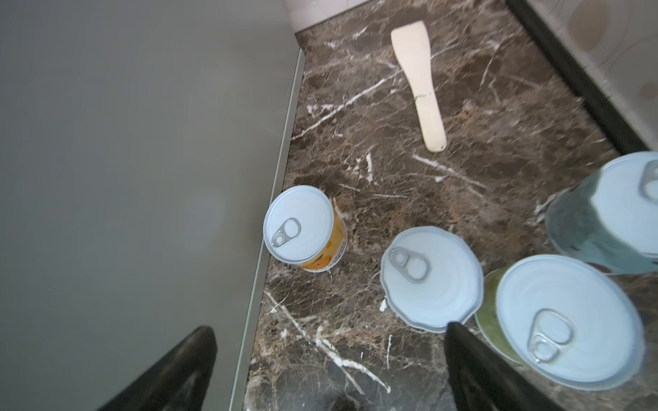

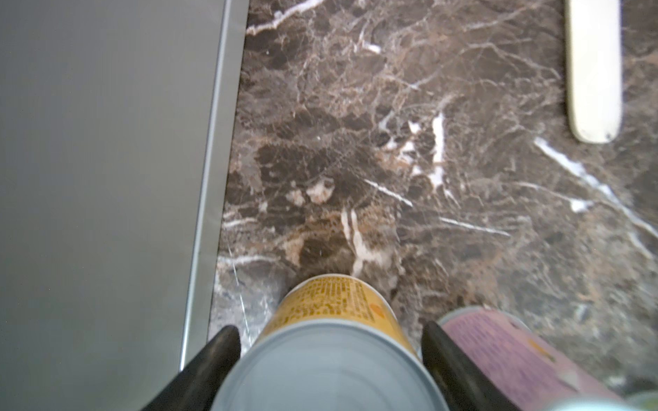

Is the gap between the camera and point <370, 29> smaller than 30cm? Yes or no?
yes
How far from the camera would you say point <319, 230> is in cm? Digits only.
13.8
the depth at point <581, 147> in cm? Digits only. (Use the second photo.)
13.0
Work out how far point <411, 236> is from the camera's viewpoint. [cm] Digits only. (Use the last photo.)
13.5
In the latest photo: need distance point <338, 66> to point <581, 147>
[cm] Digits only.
14.3
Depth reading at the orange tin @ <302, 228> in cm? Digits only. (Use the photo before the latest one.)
23.3
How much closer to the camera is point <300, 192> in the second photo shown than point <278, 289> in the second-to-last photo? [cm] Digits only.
14.3
